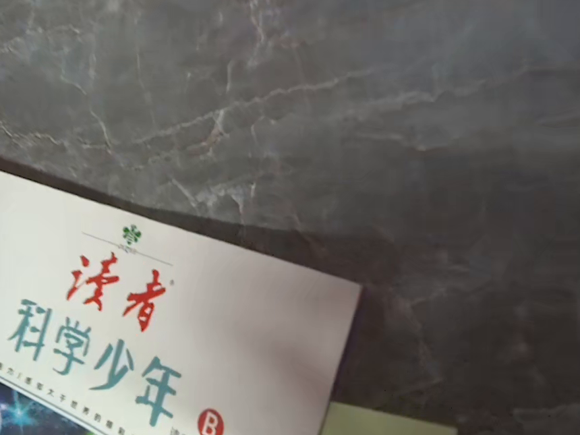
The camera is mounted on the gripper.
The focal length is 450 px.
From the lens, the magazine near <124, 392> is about 171 mm away.
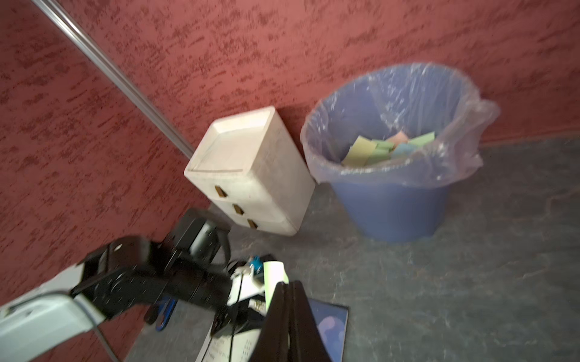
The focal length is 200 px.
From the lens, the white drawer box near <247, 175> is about 445 mm away.
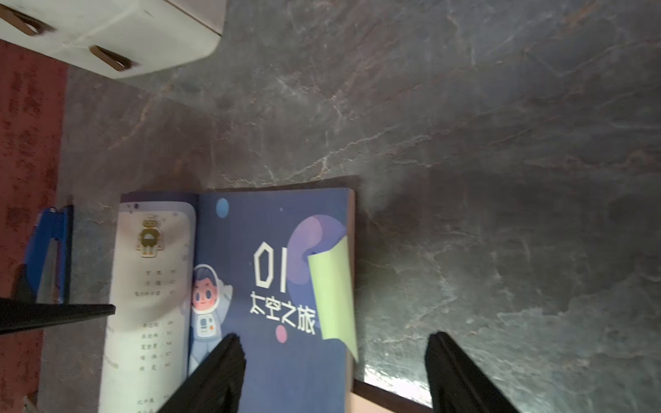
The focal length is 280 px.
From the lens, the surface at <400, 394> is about 176 mm away.
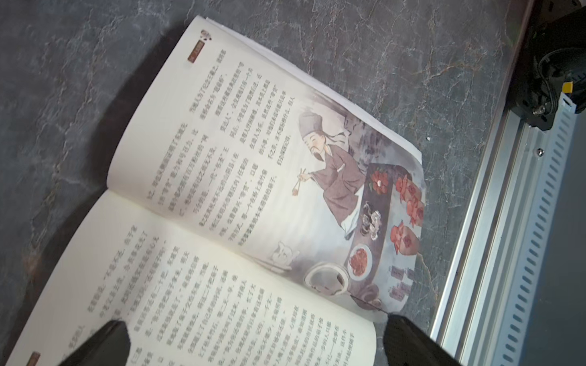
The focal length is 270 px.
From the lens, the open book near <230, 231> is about 208 mm away.
